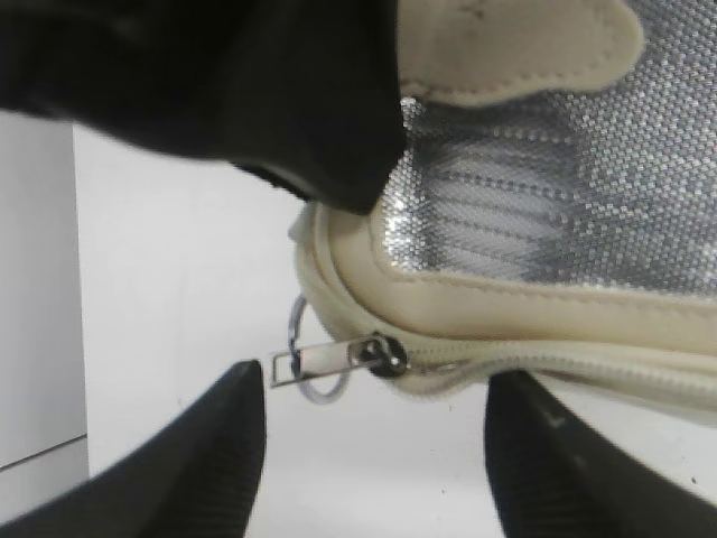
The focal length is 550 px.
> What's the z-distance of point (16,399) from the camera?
14.3 in
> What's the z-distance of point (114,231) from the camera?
13.6 in
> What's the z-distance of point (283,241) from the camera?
11.4 in
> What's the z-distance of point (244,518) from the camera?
4.1 in
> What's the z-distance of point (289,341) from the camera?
11.1 in
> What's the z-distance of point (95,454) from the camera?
14.3 in
